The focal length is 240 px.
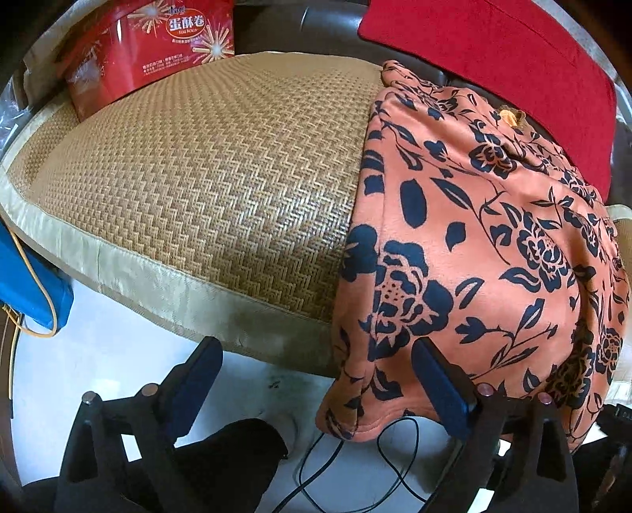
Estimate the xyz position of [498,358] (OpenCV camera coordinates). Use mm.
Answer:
(137, 66, 136)

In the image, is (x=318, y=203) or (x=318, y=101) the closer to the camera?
(x=318, y=203)

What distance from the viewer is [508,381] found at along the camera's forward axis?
5.34 inches

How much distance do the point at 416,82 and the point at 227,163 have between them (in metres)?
0.28

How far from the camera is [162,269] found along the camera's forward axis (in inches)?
5.77

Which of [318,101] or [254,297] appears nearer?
[254,297]

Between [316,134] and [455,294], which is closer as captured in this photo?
[455,294]

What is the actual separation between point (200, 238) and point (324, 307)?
9.1cm

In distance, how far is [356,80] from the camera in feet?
0.75

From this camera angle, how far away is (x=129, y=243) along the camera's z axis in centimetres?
14.4

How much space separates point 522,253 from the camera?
147 millimetres

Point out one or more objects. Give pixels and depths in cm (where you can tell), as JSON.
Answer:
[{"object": "woven straw mat", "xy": [205, 170], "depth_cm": 15.3}, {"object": "red cloth", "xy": [506, 59]}, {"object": "red tin", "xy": [158, 43]}]

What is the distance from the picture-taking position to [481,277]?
13.7 centimetres

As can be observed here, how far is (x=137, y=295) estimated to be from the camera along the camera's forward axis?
0.501 ft

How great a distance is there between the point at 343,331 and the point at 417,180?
0.382 feet

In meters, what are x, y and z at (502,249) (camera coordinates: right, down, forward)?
(0.143, -0.016, 0.146)

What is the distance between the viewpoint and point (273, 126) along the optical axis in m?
0.17

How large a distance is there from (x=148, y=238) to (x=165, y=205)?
2.7 cm
